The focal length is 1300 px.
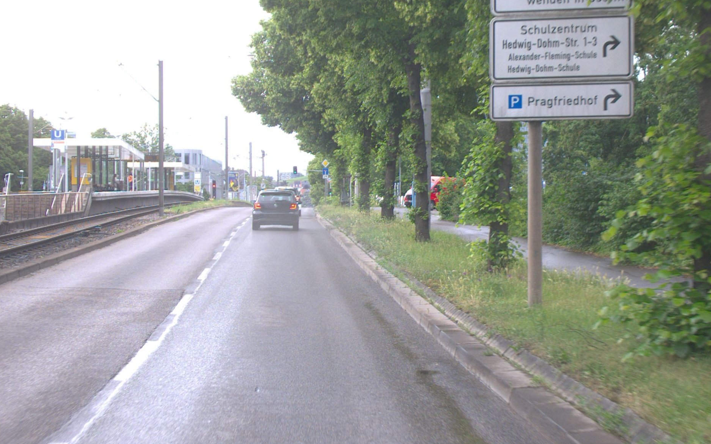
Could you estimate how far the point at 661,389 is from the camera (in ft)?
29.5

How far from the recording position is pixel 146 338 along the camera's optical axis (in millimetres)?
14353

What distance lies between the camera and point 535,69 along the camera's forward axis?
614 inches

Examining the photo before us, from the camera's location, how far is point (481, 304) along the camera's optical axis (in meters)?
15.9

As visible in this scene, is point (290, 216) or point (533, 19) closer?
point (533, 19)

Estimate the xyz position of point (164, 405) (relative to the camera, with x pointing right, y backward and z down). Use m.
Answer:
(-1.48, -10.09, 1.41)

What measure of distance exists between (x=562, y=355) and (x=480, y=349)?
235 centimetres

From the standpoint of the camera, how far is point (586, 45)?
15480mm

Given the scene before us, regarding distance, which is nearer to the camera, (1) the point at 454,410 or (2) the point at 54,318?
(1) the point at 454,410

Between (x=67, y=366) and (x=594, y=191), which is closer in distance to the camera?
(x=67, y=366)

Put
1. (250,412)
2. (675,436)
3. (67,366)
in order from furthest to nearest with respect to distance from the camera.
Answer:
(67,366) > (250,412) > (675,436)

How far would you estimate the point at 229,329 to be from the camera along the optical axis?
15482 mm

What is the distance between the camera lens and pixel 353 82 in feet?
168

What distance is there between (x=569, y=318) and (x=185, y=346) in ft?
13.1

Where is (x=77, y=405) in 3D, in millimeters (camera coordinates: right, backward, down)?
(-2125, -9962, 1390)

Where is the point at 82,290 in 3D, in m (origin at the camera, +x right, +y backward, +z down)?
(-4.15, -19.80, 1.03)

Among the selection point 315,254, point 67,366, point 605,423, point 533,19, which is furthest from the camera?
point 315,254

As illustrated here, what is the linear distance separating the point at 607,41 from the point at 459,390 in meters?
5.94

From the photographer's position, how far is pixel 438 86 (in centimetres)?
3870

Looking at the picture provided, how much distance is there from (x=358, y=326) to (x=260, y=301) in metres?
3.22

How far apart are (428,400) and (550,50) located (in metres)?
6.27

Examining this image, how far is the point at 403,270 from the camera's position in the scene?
23.3 metres

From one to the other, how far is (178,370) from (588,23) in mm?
6659
